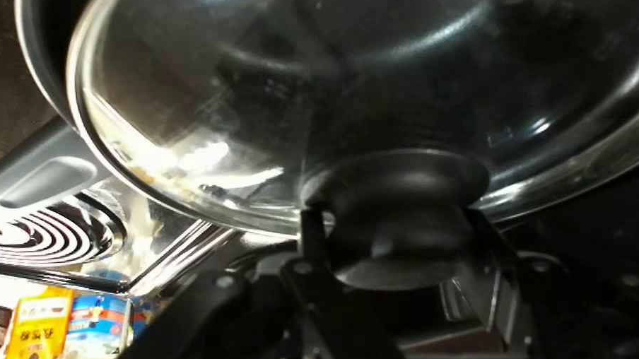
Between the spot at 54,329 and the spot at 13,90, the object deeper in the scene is the spot at 54,329.
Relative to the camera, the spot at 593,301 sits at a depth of 12.0 cm.
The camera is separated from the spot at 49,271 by 62.1 cm.
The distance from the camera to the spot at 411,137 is 16.6 cm.
